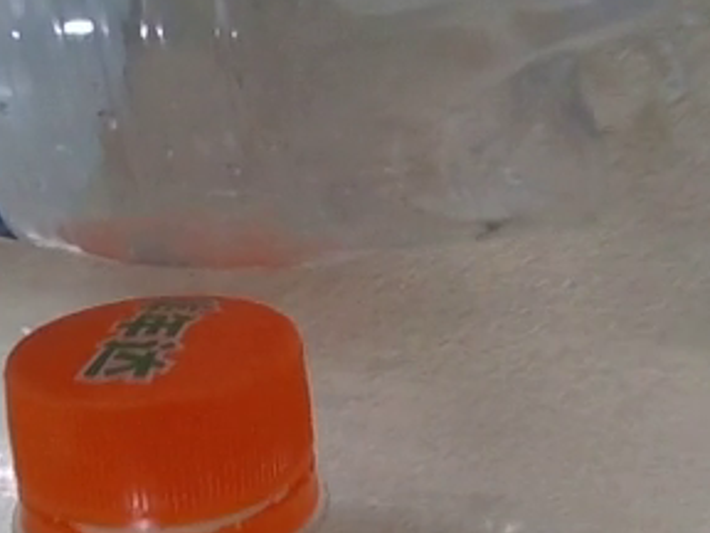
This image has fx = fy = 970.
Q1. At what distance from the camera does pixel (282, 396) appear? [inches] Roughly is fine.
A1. About 3in from the camera.

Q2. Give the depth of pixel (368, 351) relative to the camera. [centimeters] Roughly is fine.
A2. Roughly 13cm.

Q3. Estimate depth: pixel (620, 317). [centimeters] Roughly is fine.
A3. Looks like 13cm.

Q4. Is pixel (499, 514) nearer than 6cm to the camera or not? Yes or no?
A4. no

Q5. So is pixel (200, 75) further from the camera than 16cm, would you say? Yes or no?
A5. no

